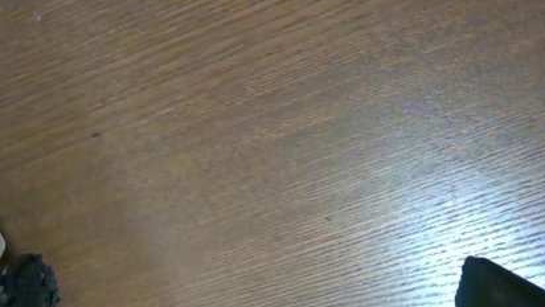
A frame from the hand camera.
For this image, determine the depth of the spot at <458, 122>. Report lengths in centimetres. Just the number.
22.8
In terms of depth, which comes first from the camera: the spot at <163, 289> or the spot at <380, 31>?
spot at <380, 31>
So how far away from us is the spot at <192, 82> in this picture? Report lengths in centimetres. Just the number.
21.8
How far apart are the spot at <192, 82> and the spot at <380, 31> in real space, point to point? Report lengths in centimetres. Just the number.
9.8
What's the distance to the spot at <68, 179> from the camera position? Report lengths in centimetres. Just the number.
23.3
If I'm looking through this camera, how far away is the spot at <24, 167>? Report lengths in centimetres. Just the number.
23.0
